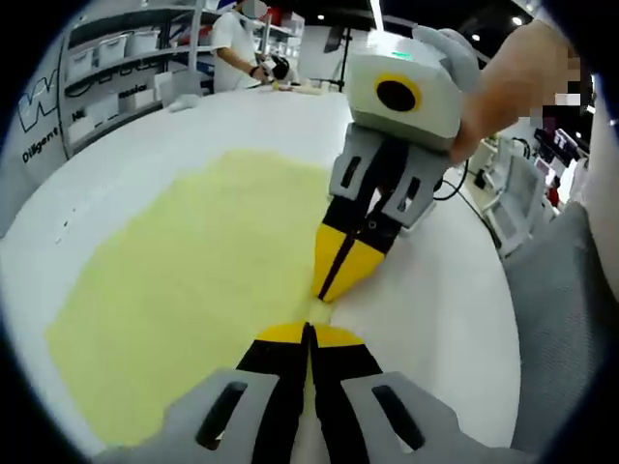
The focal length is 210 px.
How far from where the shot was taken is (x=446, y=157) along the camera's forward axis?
0.385 ft

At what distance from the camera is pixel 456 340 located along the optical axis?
12.0 cm

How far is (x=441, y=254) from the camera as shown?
0.190m

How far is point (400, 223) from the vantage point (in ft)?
0.408

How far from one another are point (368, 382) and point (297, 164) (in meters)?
0.248

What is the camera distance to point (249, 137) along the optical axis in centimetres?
34.4

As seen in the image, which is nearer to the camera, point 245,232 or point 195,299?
point 195,299

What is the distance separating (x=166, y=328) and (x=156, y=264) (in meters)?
0.056

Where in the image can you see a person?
(235, 43)

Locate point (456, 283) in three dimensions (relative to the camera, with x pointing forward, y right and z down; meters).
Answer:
(0.163, 0.142, 0.051)

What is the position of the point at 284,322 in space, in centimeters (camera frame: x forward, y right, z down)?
(11.9, -1.8, 5.6)

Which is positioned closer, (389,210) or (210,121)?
(389,210)

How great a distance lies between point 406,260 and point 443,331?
7.5 cm

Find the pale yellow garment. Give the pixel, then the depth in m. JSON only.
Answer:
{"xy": [193, 280], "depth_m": 0.125}

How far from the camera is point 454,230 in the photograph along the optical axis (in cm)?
22.6

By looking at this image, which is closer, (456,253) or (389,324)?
(389,324)

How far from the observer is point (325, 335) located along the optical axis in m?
0.088

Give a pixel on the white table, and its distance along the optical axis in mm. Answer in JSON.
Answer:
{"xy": [435, 290], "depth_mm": 155}

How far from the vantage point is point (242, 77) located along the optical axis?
1083 mm

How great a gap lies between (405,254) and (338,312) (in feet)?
0.303
